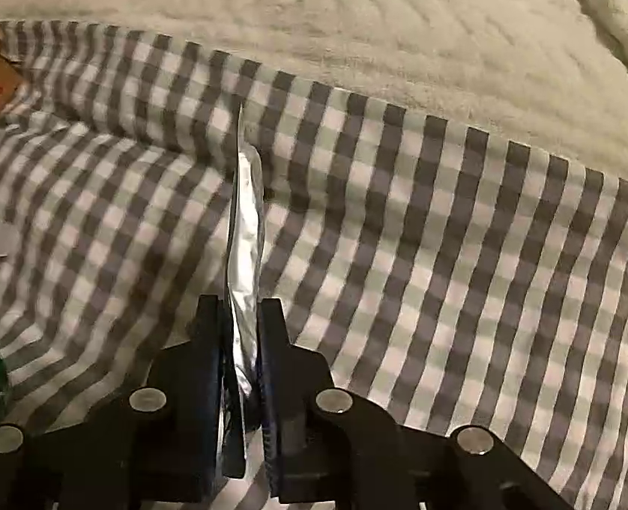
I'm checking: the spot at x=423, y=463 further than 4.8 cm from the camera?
yes
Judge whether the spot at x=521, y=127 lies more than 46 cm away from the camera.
no
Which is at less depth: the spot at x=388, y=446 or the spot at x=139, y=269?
the spot at x=388, y=446
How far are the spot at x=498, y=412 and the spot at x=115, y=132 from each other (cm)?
22.8 cm
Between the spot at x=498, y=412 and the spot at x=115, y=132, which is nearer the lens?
the spot at x=498, y=412
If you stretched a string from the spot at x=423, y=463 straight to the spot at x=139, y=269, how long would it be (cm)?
15.7 cm
